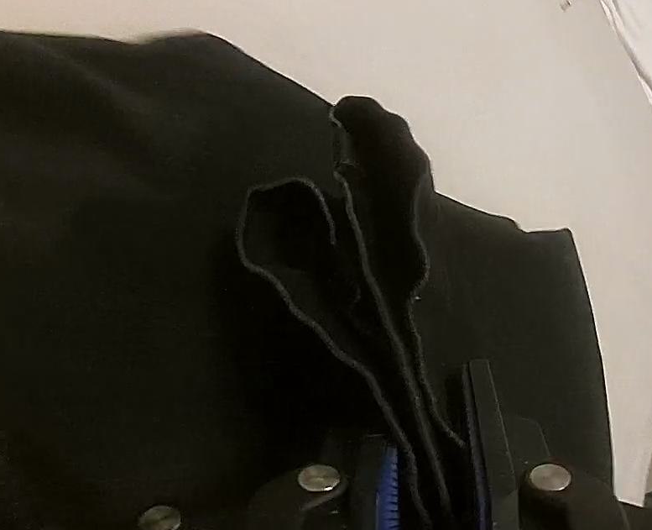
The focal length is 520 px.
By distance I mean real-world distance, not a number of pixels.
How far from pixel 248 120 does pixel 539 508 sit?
0.136 m

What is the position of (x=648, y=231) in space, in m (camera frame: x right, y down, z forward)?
(0.406, -0.041, 0.566)

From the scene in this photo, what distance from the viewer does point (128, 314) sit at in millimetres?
118

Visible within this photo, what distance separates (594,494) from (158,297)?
0.103 m

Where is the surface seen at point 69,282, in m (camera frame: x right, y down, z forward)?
(-0.061, 0.004, 0.111)

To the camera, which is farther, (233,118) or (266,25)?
(266,25)

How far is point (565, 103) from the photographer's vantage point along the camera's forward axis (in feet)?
1.486

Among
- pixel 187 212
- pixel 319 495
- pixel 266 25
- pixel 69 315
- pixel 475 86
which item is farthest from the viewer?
pixel 475 86

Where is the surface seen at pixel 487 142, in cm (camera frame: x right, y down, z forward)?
(10.1, -7.9, 31.2)

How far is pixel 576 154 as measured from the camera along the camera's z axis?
0.434 m

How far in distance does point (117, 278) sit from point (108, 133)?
0.127ft

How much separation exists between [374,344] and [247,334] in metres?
0.037

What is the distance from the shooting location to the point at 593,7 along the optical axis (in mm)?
731

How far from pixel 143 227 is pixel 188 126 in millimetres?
36

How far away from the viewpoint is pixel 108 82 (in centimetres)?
13.1

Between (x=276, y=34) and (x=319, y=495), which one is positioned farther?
(x=276, y=34)

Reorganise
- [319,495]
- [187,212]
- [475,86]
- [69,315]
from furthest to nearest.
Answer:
[475,86], [187,212], [69,315], [319,495]

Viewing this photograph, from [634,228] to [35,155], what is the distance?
0.590 meters

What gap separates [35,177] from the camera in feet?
0.371

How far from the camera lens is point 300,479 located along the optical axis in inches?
3.03

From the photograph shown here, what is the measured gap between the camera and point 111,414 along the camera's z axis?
10.8cm

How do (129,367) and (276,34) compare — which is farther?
(276,34)

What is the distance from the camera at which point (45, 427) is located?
3.86 inches
